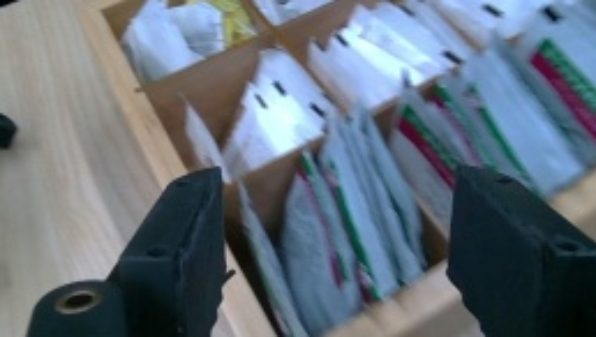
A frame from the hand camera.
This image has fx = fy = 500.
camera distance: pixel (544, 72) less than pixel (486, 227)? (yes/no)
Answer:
No.
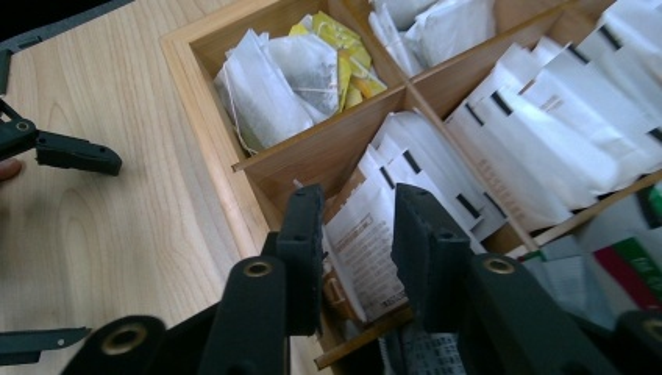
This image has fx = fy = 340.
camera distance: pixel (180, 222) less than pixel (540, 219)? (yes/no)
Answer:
No.
